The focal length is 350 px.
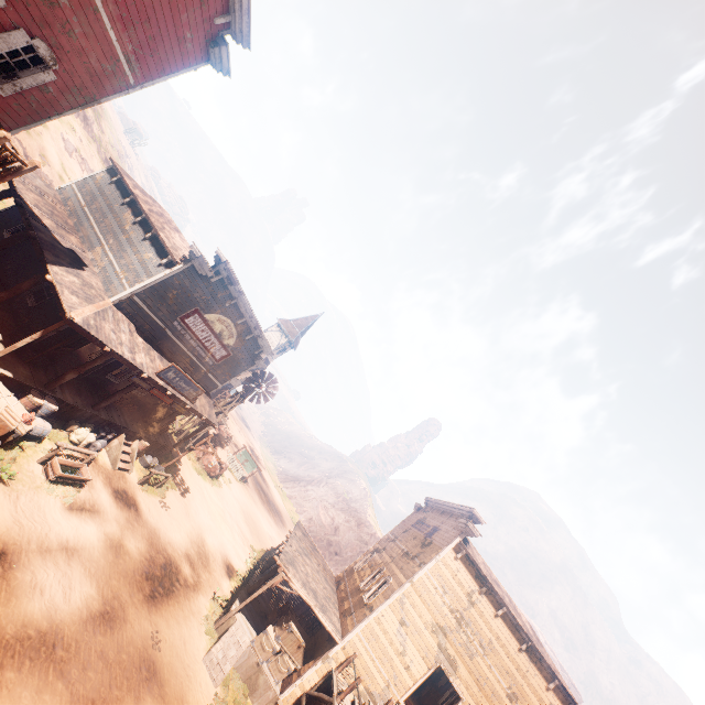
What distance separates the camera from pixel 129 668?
10.1 m

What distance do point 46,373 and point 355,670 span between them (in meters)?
16.7

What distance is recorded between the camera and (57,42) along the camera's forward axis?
342 inches

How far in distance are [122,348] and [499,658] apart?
68.1ft

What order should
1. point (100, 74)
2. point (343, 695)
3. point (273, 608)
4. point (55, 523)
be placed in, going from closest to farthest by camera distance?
point (100, 74), point (55, 523), point (343, 695), point (273, 608)

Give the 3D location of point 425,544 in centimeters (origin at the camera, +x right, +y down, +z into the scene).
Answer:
(401, 1053, 1931)

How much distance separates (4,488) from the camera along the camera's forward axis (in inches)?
388

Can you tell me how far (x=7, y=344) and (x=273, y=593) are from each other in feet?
64.2

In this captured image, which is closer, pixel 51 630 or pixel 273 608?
pixel 51 630

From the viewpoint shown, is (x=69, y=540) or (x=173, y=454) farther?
(x=173, y=454)

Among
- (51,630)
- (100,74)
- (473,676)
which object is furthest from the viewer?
(473,676)

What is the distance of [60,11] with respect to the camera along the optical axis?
26.8ft

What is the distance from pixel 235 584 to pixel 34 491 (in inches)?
525

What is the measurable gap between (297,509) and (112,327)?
52912mm

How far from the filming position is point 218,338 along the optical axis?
19.1 metres

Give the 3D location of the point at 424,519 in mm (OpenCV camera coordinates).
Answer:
(4807, 11118, 23484)

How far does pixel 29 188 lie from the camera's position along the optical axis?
557 inches

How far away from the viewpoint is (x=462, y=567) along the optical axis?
55.5 feet

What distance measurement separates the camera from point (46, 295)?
1387cm

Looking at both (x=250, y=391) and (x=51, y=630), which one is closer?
(x=51, y=630)

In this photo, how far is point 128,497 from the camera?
50.4 feet

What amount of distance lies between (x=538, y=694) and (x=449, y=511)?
26.9 ft

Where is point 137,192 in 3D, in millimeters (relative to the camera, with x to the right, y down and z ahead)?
(-10119, -7531, 16562)
